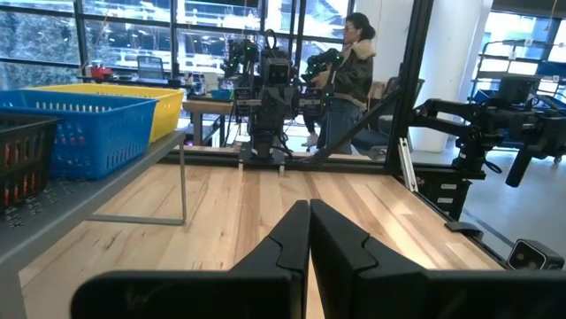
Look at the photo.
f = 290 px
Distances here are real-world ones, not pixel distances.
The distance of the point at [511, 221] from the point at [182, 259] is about 3031 mm.
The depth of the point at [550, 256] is 366 mm.
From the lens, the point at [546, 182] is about 3608 mm away.
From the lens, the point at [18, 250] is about 147 mm away.
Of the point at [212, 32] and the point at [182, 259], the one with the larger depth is the point at [212, 32].
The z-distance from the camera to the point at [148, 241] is 417 mm.
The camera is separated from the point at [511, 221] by 2497 mm.
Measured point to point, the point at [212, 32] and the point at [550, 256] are 4282 mm apart.
